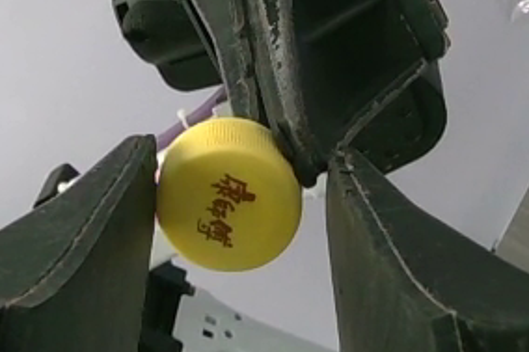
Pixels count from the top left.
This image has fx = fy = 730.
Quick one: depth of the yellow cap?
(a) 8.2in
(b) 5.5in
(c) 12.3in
(b)

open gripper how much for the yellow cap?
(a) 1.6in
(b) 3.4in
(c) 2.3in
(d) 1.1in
(d)

